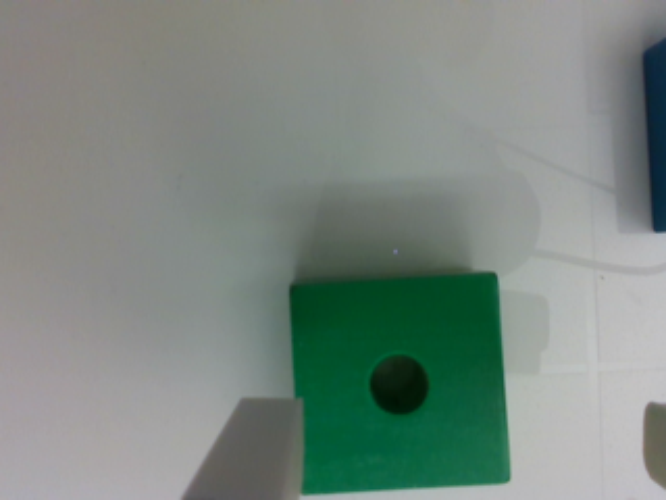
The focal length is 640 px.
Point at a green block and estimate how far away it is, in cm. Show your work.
Pixel: (398, 369)
Edge pixels: (297, 390), (503, 377)
Size in pixels = sqrt((503 - 297)^2 + (390 - 377)^2) = 206 px
True size: about 5.8 cm
Distance from the camera = focal length * true size / size in pixels = 640 * 5.8 / 206 = 18.0 cm
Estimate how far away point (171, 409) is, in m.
0.210
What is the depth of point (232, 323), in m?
0.210
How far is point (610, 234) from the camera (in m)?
0.211
